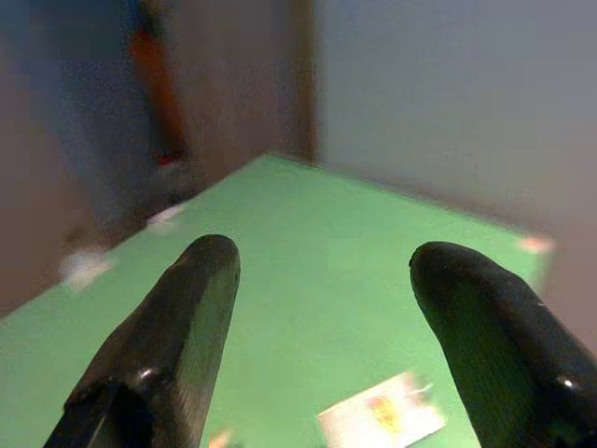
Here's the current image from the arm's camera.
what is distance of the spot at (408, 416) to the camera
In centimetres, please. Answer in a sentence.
The spot at (408, 416) appears at a camera distance of 33.3 centimetres.
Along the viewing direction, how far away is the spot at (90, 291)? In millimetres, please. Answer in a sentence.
From where the picture was taken, the spot at (90, 291) is about 488 millimetres away.
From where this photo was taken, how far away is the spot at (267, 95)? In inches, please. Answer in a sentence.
The estimated depth of the spot at (267, 95) from the camera is 32.9 inches.
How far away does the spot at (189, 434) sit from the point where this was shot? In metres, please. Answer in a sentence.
The distance from the camera to the spot at (189, 434) is 0.064 metres.
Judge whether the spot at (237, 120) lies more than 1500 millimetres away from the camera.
no
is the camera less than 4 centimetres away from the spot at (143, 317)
no
